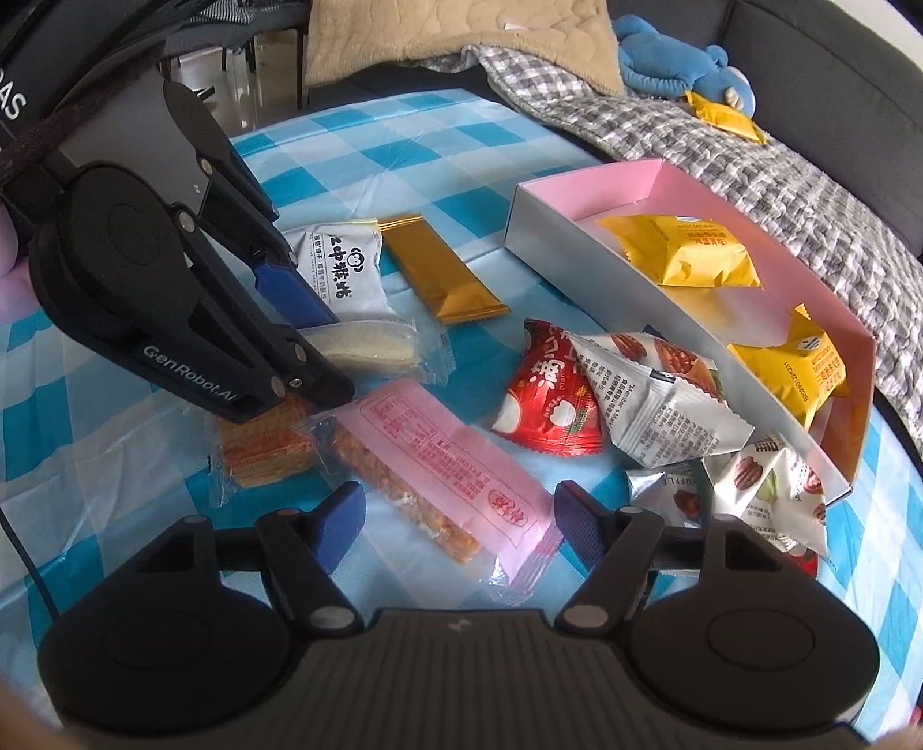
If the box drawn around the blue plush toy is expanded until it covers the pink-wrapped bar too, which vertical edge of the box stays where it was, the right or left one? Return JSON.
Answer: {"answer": "right"}
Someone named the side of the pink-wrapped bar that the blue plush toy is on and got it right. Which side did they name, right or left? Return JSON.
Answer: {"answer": "right"}
